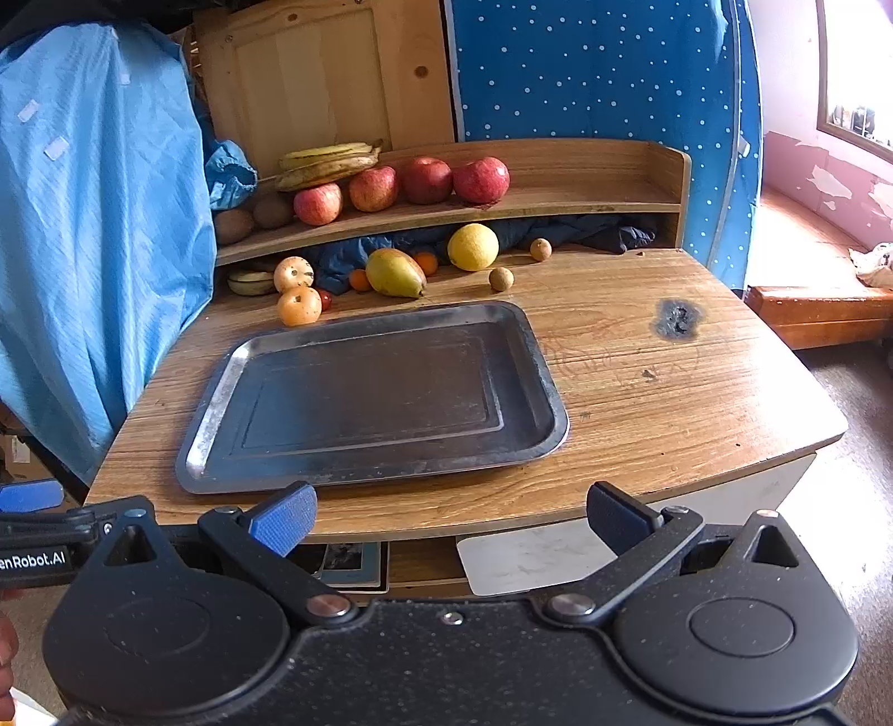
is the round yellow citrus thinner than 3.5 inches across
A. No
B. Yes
B
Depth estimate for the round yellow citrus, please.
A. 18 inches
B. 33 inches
A
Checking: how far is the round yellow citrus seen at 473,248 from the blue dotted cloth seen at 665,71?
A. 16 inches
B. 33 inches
A
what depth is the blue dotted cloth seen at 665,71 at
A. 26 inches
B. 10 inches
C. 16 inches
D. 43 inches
C
